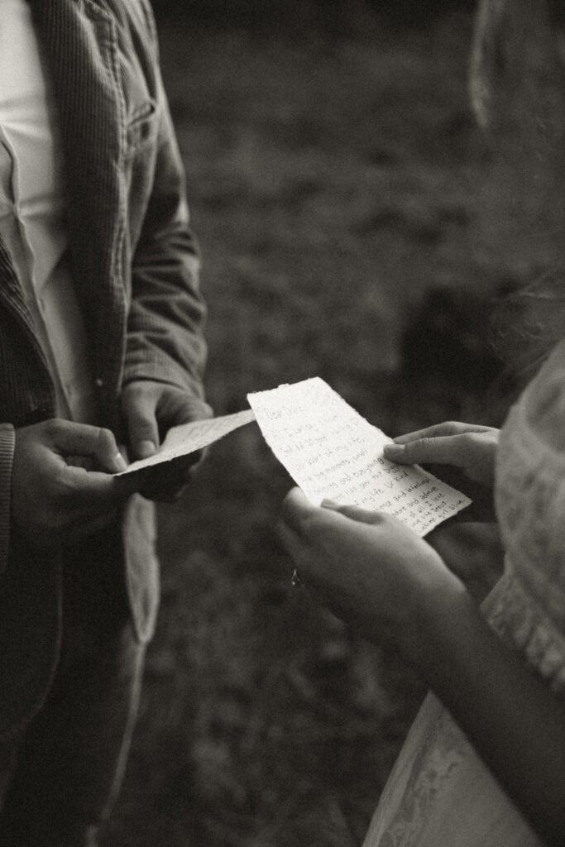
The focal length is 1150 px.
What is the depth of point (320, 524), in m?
0.758
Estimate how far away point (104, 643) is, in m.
1.137
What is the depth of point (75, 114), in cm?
97.4
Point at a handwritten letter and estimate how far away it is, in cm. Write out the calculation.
Pixel: (347, 456)
Edges: (249, 394), (444, 519)
Size in pixels = sqrt((444 - 249)^2 + (519 - 394)^2) = 232 px
Real size: about 17.0 cm
Distance = focal length * real size / size in pixels = 1150 * 17.0 / 232 = 84.3 cm
